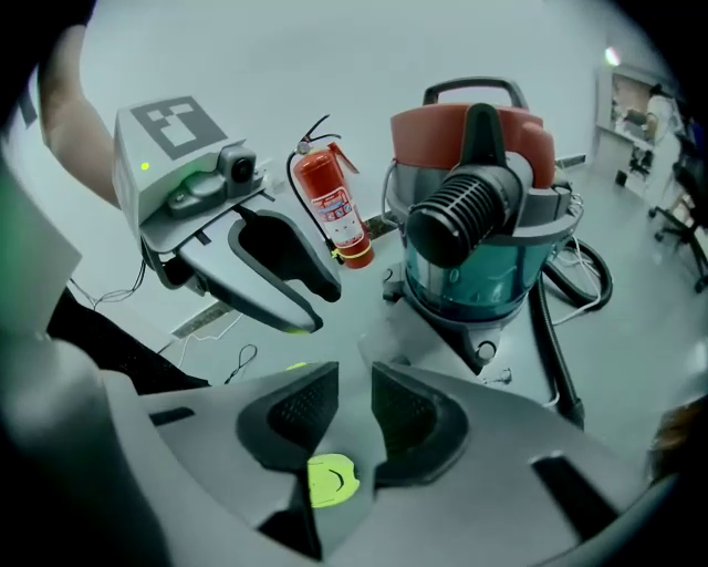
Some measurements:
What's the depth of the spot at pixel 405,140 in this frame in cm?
Around 15.5 centimetres
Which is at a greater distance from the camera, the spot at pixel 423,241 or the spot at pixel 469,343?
The spot at pixel 469,343
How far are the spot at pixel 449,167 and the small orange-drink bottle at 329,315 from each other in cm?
I can't see the small orange-drink bottle here.
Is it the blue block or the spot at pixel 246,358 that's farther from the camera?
No blue block in view, so I can't say.
